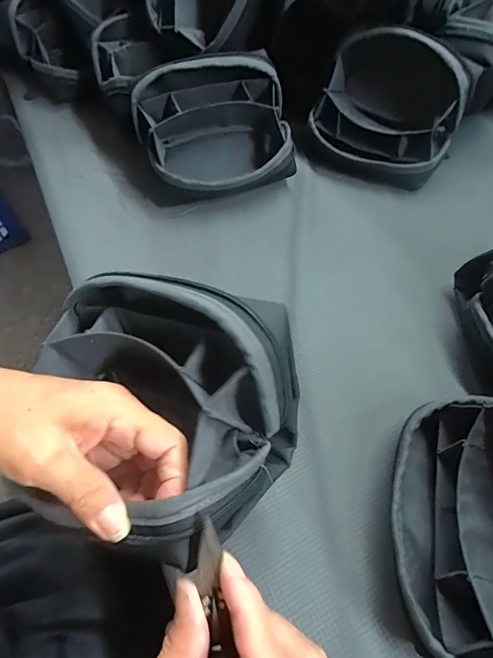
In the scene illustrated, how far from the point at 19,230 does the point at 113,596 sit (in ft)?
5.269

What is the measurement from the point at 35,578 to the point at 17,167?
1.963 meters

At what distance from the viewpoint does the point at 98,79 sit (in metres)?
0.534

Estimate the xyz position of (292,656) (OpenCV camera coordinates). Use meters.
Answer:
(0.018, 0.130, 0.164)

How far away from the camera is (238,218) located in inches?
18.42

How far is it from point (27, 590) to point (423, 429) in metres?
0.363

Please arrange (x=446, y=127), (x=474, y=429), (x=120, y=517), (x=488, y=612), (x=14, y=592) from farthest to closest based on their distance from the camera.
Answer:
(x=446, y=127)
(x=14, y=592)
(x=474, y=429)
(x=488, y=612)
(x=120, y=517)

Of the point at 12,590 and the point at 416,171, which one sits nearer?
the point at 12,590

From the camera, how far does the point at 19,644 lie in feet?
1.129

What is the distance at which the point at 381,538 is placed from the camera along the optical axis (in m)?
0.294

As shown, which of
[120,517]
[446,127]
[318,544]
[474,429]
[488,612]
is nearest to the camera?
[120,517]

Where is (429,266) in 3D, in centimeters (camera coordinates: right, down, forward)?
(19.3, -6.6, 43.5)

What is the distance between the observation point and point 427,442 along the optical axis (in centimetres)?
30.7

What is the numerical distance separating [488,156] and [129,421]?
0.574 m

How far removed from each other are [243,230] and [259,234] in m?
0.019

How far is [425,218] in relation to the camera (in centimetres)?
47.5

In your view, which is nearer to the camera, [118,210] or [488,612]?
[488,612]

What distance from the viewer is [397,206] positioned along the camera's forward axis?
486 mm

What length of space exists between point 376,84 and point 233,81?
171 mm

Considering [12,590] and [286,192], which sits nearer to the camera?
[12,590]

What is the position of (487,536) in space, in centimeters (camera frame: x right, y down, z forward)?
(14.8, 12.7, 25.2)

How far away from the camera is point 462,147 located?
0.556 m

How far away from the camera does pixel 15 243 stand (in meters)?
1.649
